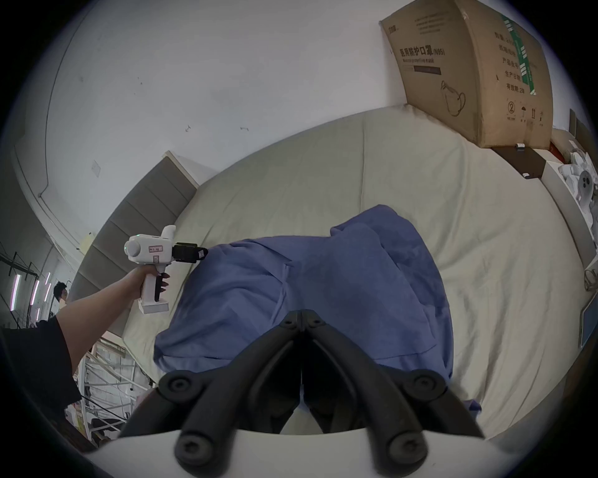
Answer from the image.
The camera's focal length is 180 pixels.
**Question:** What's the as-the-crow-flies distance from the spot at <248, 258> to the spot at <430, 364>? Use cm. Roughly is fine. Write numbers in words.
**Answer:** thirty-five centimetres

**Question:** camera distance: the spot at <179, 165> less than the spot at <430, 364>?
**Answer:** no

**Question:** What's the spatial distance between the spot at <407, 252> and the spot at <275, 233>? Use cm. Roughly is fine. Write numbers in words.
**Answer:** twenty-eight centimetres

**Question:** Let me check the distance from the spot at <320, 188> to the spot at <289, 107>. Use cm. Roughly is fine. Write numbers in words.
**Answer:** sixty-seven centimetres

